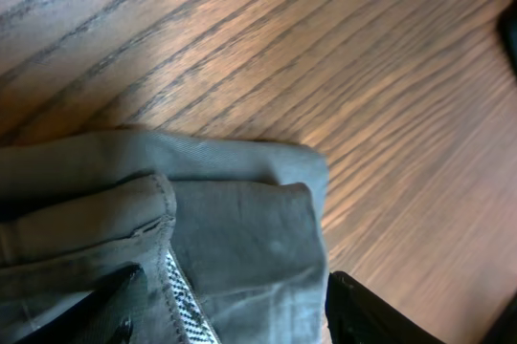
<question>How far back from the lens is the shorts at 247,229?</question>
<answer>Estimated at 4.6 inches.</answer>
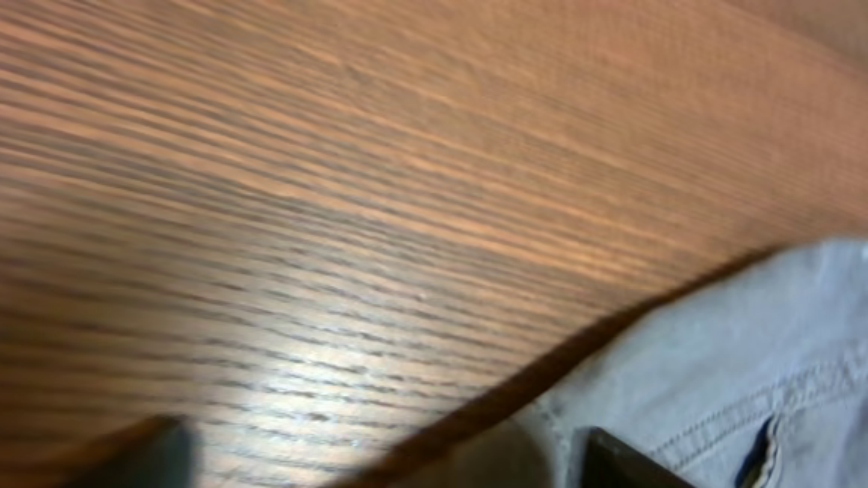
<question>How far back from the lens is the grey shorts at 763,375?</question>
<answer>Estimated at 6.5 inches.</answer>
